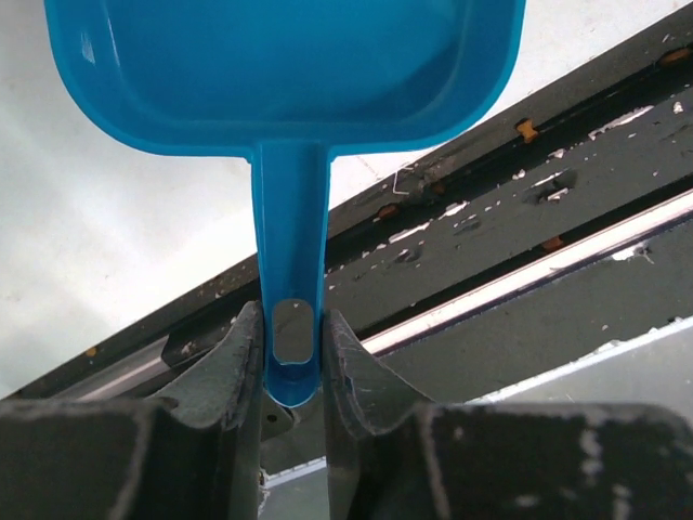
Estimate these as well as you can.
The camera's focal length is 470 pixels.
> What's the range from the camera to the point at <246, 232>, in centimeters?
About 22.0 centimeters.
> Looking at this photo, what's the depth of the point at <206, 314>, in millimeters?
About 250 millimeters.
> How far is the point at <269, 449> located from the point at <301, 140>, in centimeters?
About 23.2 centimeters.
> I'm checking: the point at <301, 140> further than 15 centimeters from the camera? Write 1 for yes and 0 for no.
0
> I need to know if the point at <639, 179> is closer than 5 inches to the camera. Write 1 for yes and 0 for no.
0
